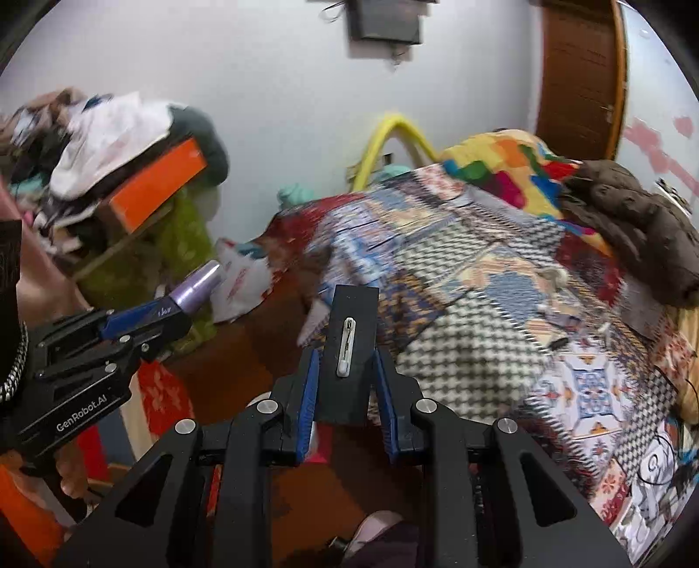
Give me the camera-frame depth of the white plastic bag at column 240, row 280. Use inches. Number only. 38.6
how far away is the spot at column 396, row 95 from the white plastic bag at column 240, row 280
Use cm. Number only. 121.8
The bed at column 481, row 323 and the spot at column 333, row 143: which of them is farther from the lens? spot at column 333, row 143
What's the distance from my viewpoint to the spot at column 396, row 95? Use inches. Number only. 45.1
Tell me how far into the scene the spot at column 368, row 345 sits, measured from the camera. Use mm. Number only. 123
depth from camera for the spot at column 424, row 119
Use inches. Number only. 52.5
